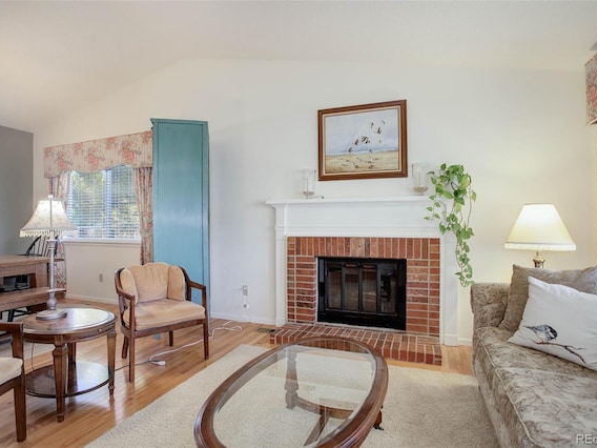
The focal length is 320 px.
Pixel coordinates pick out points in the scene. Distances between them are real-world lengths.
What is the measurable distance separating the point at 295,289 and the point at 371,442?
186 cm

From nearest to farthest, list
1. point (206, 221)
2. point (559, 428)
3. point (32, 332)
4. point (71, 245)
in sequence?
point (559, 428) → point (32, 332) → point (206, 221) → point (71, 245)

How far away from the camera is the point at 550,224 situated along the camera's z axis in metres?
2.33

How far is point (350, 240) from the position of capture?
3197 millimetres

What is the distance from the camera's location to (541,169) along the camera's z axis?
2717mm

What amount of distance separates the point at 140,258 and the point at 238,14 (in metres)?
3.10

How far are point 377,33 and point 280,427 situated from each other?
2.85 metres

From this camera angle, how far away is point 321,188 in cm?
337

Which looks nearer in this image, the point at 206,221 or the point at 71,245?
the point at 206,221

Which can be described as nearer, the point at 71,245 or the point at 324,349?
the point at 324,349

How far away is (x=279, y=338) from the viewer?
117 inches

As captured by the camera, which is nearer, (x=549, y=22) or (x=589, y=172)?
(x=549, y=22)

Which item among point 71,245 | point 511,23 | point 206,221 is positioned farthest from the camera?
point 71,245

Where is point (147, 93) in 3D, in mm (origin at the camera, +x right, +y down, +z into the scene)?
(-1916, -1667, 4166)

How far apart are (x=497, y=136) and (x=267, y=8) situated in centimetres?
224

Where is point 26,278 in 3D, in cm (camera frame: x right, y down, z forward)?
(-318, 63, 388)

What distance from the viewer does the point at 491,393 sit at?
149 cm

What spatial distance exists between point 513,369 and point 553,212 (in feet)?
4.96

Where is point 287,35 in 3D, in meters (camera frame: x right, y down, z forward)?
(-0.10, -1.71, 2.93)

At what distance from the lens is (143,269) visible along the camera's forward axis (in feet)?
9.44

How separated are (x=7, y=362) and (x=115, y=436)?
2.07 ft

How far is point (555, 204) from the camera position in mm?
2692

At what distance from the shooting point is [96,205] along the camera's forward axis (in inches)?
185
